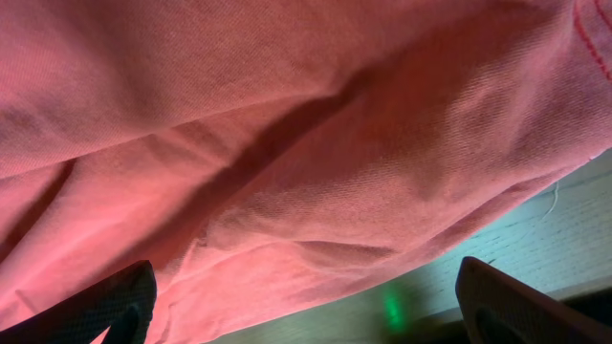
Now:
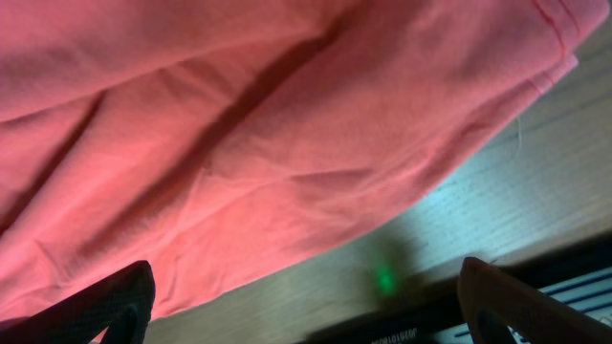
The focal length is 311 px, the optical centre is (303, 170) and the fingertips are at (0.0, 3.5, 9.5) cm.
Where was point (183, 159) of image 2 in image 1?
[174, 217]
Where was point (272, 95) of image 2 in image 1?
[274, 162]
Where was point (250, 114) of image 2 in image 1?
[248, 182]
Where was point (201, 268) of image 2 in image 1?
[197, 314]
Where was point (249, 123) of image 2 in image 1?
[248, 197]
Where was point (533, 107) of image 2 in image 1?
[577, 171]
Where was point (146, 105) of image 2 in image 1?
[127, 169]
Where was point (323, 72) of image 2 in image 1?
[338, 142]
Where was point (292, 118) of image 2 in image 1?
[299, 200]
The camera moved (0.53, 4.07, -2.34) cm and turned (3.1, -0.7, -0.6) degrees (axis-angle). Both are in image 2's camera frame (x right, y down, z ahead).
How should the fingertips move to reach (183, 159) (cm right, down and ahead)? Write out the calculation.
Same point in image 1: (174, 217)
Lens distortion: small
Without the rotation = (174, 217) rotated by (-3.1, 0.7, 0.6) degrees = (177, 233)
Disparity in y = 233 - 159 = 74 px
Pixels from centre = 233 - 170 = 63 px
Depth = (focal length * move down - pixels from centre * move ahead) / disparity = (311 * 4.07 - 63 * (-2.34)) / 74 = (1265.77 - (-147.42)) / 74 = 1413.19 / 74 = 19.1 cm
Right of the camera = (x - centre x) * depth / focal length = (183 - 303) * 19.1 / 311 = -7.4 cm
Down from the camera = (y - centre y) * depth / focal length = (159 - 170) * 19.1 / 311 = -0.7 cm
Offset = (right, down, depth) - fingertips = (-7.4, -0.7, 19.1) - (0.0, 3.5, 9.5) = (-7.4, -4.2, 9.6) cm
Between the fingers? no
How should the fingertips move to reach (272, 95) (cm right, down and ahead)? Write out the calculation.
Same point in image 1: (274, 162)
Lens distortion: small
Without the rotation = (274, 162) rotated by (-3.1, 0.7, 0.6) degrees = (278, 179)
Disparity in y = 179 - 95 = 84 px
Pixels from centre = 179 - 170 = 9 px
Depth = (focal length * move down - pixels from centre * move ahead) / disparity = (311 * 4.07 - 9 * (-2.34)) / 84 = (1265.77 - (-21.06)) / 84 = 1286.83 / 84 = 15.3 cm
Right of the camera = (x - centre x) * depth / focal length = (272 - 303) * 15.3 / 311 = -1.5 cm
Down from the camera = (y - centre y) * depth / focal length = (95 - 170) * 15.3 / 311 = -3.7 cm
Offset = (right, down, depth) - fingertips = (-1.5, -3.7, 15.3) - (0.0, 3.5, 9.5) = (-1.5, -7.2, 5.8) cm
Between the fingers? no
